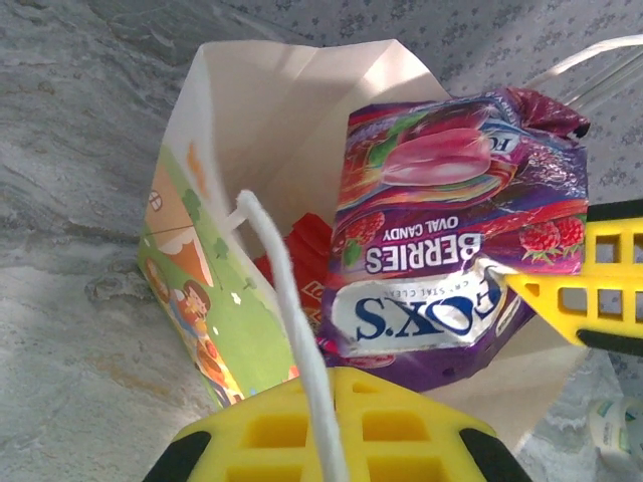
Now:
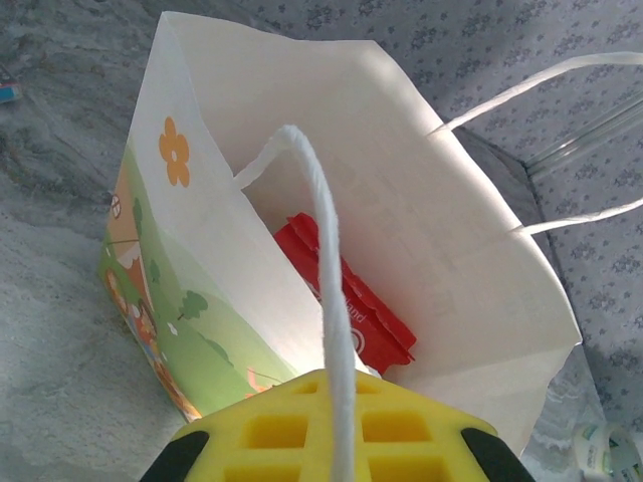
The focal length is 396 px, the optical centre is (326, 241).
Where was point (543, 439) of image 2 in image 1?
[555, 420]
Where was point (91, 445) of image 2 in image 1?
out of view
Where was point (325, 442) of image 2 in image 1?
on the gripper
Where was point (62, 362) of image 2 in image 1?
[34, 410]
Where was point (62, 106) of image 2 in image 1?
[10, 132]
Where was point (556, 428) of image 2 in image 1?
[569, 407]
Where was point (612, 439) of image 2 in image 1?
[629, 413]
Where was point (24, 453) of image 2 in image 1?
out of view
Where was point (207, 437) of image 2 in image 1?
on the gripper
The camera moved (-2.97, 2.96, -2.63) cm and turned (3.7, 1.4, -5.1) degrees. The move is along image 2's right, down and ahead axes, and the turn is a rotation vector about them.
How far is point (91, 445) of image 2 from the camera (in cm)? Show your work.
Same point in image 1: out of view, so can't triangulate
Estimated depth ≈ 28.4 cm
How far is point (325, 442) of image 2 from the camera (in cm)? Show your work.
Same point in image 1: it moves with the camera, so can't triangulate
Estimated depth ≈ 6.0 cm
